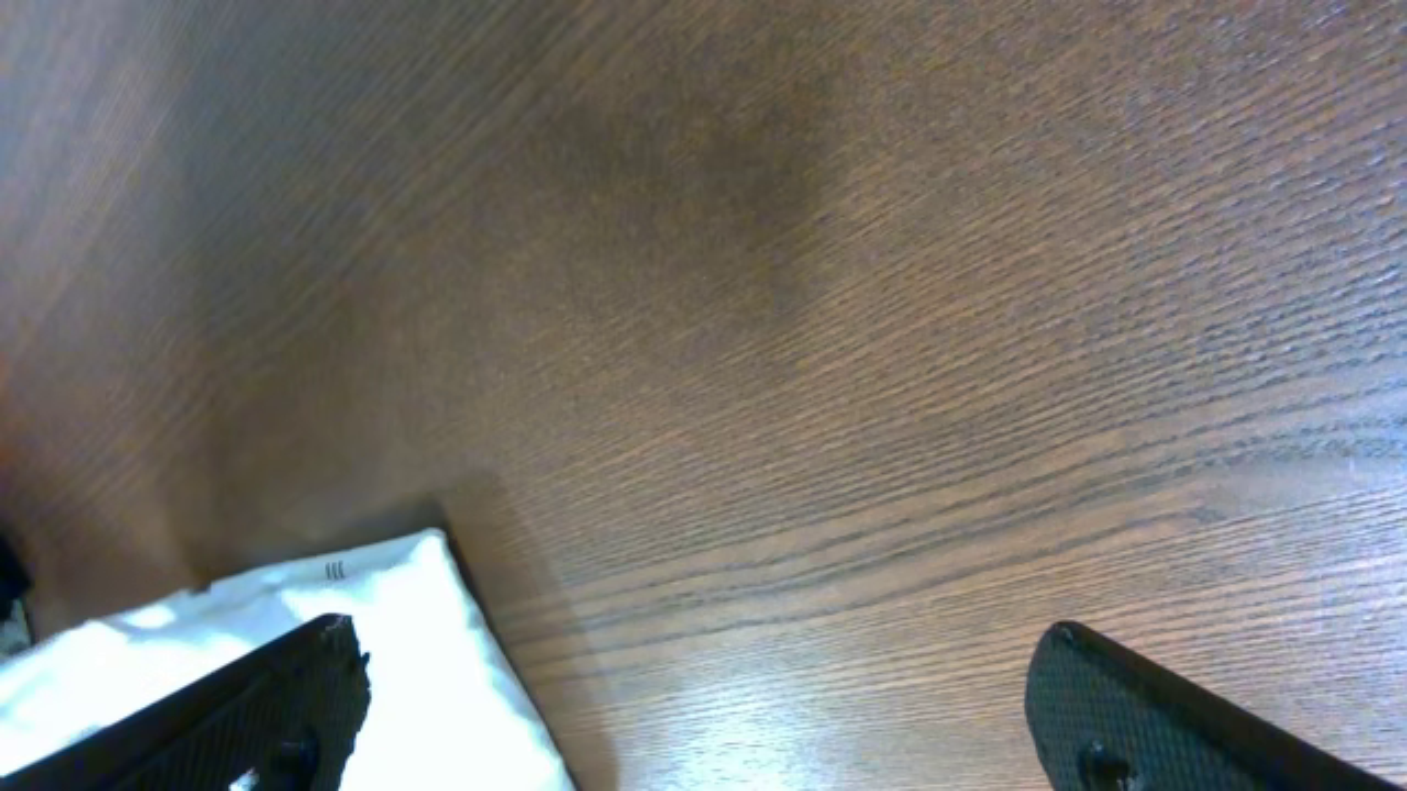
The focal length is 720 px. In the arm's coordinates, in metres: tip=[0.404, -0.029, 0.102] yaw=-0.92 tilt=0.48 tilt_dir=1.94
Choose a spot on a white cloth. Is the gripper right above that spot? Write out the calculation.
White cloth: at (451, 734)
Where the gripper would land: (885, 414)
Error right in the picture ≈ -0.167 m
Error up in the picture ≈ -0.168 m
Picture right, in the arm's axes = (cos(yaw), sin(yaw)) = (cos(-0.92), sin(-0.92)) = (0.606, -0.796)
Picture up, in the arm's axes = (-sin(yaw), cos(yaw)) = (0.796, 0.606)
Move = error right × picture right + error up × picture up = -0.167 × (0.606, -0.796) + (-0.168) × (0.796, 0.606) = (-0.235, 0.031) m
New position = tip + move = (0.404, -0.029) + (-0.235, 0.031) = (0.169, 0.002) m
Distance to move = √((-0.235)² + 0.031²) = 0.237 m
Lined up (within 0.02 m)? 0.237 ≥ 0.02, so no
